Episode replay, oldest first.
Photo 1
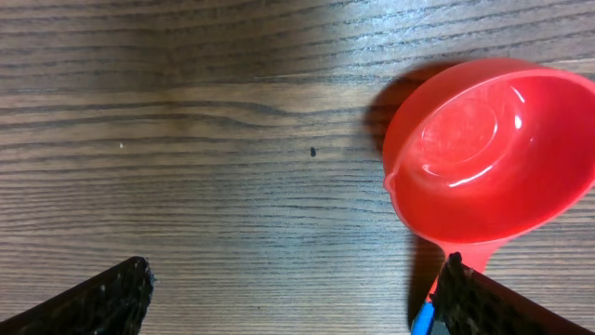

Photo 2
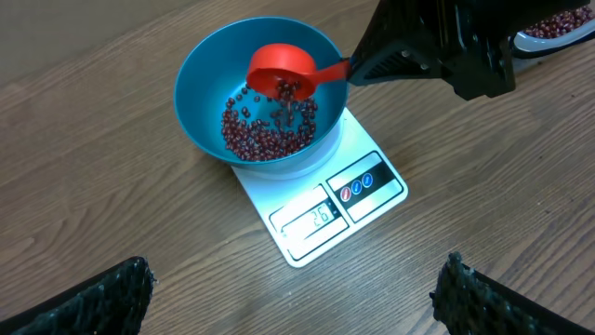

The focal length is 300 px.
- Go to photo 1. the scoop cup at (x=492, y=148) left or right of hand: right
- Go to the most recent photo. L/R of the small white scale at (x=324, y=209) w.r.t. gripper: right
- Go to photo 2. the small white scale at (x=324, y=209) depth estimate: 323 mm
